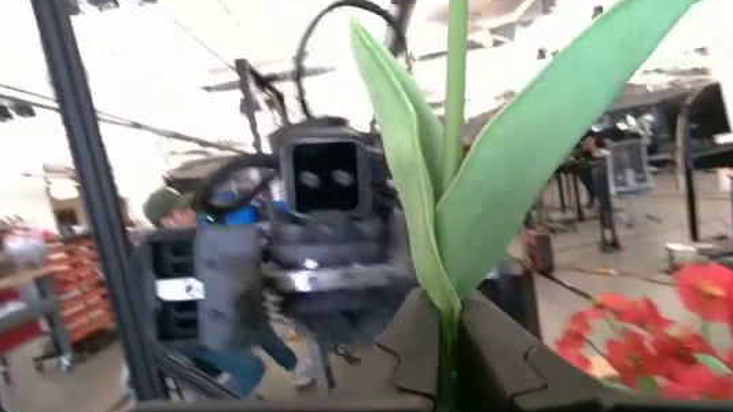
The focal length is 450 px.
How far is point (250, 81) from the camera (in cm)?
213.3
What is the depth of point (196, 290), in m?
0.208
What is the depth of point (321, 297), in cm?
21.4
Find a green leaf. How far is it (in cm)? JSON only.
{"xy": [529, 136], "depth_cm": 9.2}
